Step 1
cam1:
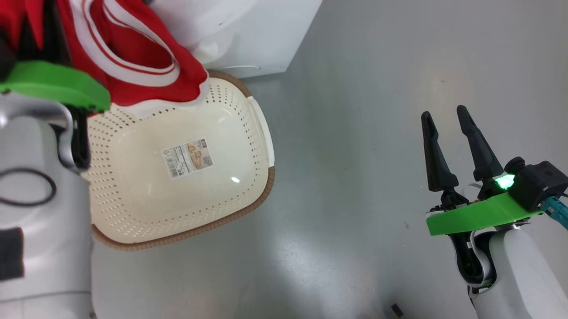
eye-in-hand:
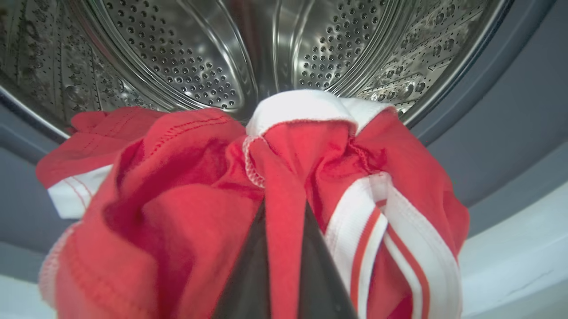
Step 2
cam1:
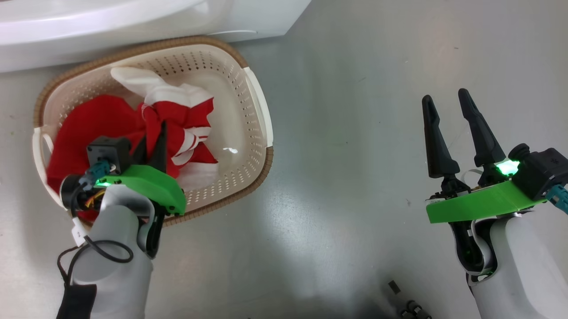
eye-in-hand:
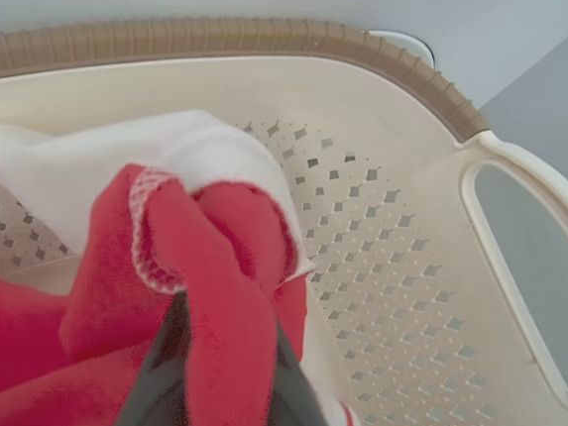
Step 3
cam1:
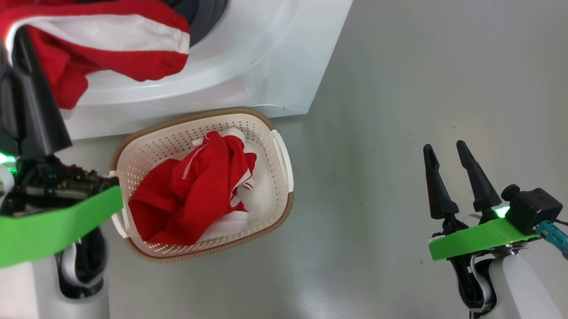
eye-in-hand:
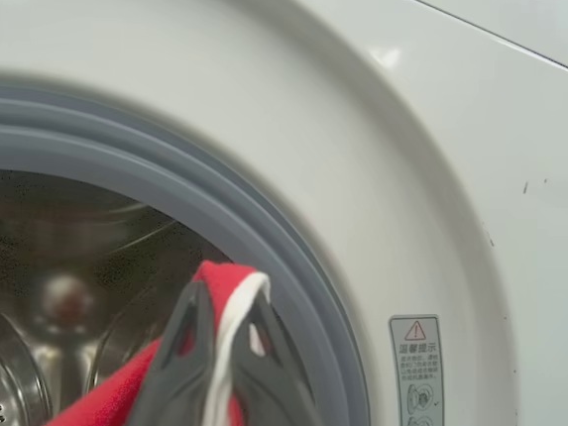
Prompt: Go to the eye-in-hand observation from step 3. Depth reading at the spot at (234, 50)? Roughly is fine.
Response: 19 cm

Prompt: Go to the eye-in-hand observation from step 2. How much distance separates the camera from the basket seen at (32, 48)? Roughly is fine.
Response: 16 cm

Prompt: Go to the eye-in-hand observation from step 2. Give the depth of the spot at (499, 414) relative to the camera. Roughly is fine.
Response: 22 cm

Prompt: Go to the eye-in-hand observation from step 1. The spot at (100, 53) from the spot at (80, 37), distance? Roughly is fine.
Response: 3 cm

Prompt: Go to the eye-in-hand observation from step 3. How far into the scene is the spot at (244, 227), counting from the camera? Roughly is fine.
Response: 19 cm

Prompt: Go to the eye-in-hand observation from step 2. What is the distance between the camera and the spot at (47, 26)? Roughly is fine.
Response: 18 cm

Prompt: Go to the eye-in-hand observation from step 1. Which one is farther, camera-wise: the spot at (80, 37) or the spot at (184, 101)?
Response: the spot at (184, 101)

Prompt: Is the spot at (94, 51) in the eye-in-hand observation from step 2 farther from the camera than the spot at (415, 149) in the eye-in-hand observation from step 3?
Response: no

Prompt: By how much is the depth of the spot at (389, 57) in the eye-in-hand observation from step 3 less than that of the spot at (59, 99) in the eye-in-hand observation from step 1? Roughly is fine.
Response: 4 cm

